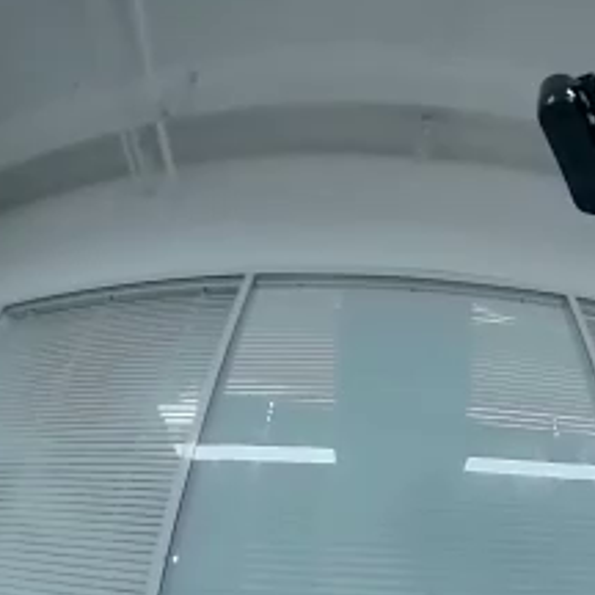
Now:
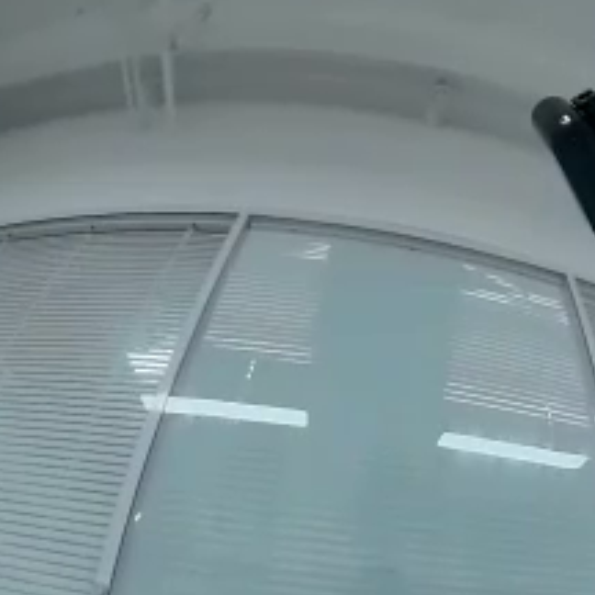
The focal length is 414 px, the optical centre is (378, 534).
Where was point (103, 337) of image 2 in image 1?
[132, 393]
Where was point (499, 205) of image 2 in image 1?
[501, 226]
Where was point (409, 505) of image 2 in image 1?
[431, 536]
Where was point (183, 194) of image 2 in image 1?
[196, 251]
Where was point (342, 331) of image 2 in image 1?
[357, 372]
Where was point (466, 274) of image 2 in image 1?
[473, 301]
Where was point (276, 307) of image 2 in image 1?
[293, 354]
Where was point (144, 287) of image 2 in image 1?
[168, 346]
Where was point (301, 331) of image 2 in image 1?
[318, 376]
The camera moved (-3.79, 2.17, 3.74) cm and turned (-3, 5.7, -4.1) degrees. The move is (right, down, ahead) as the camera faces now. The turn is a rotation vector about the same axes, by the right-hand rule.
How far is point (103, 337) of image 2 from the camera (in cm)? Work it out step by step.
Same point in image 1: (132, 393)
Lens distortion: too large to triangulate
Depth by eye ≈ 88.4 cm
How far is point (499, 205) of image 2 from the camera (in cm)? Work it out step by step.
Same point in image 1: (501, 226)
Lens distortion: too large to triangulate
Depth by eye ≈ 134.5 cm
